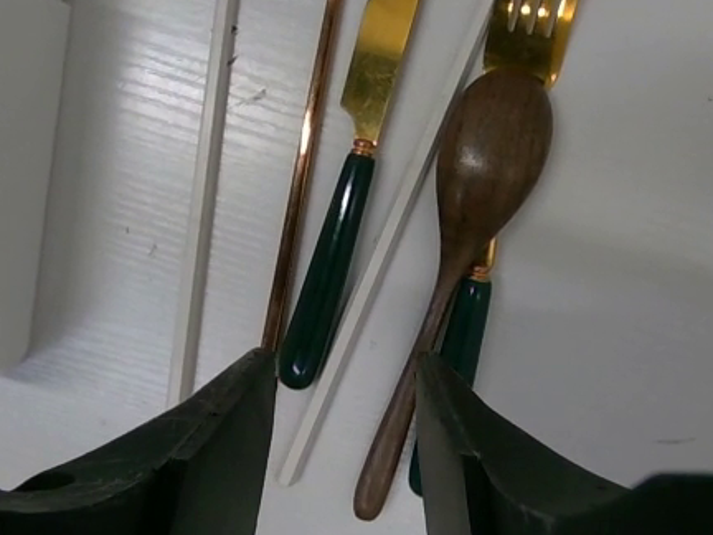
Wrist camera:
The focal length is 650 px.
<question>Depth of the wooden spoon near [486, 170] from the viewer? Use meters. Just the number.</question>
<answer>0.191</answer>
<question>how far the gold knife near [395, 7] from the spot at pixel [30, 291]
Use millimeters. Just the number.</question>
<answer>155</answer>
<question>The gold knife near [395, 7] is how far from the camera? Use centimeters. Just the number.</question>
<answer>19.5</answer>
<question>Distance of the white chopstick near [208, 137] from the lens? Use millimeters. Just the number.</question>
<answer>211</answer>
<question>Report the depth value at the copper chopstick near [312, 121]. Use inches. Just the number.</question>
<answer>8.2</answer>
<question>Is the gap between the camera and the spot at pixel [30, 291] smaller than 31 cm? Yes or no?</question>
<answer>Yes.</answer>
